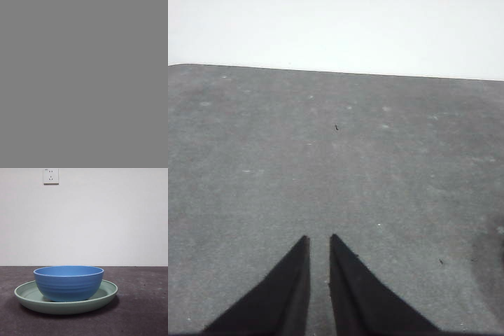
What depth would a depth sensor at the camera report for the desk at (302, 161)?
Roughly 0.389 m.
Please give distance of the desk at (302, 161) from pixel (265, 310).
About 0.319 m apart.
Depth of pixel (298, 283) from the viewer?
Roughly 0.090 m.
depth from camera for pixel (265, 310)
Estimated at 0.074 m.
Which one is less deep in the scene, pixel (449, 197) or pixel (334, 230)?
Pixel (334, 230), I think.
